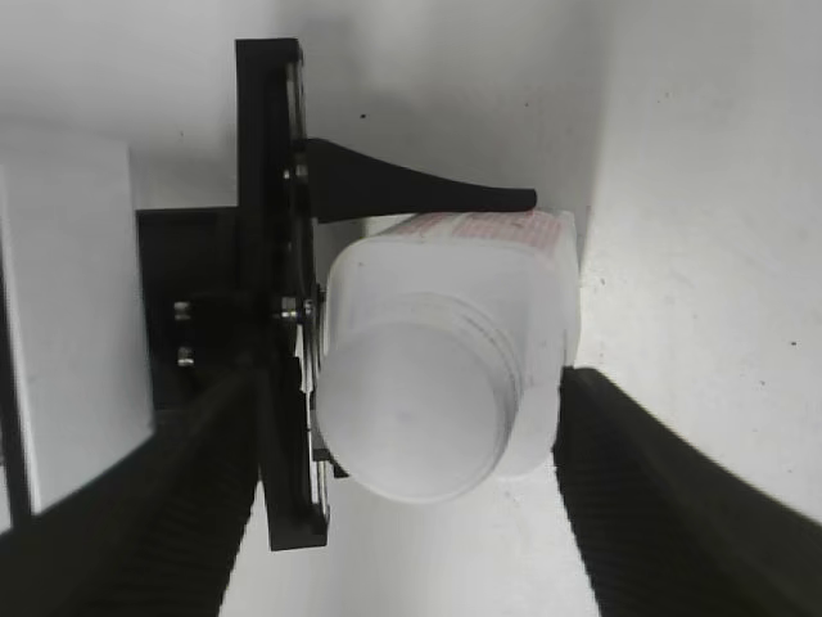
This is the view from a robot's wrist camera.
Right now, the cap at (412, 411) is 11 millimeters from the gripper tips.
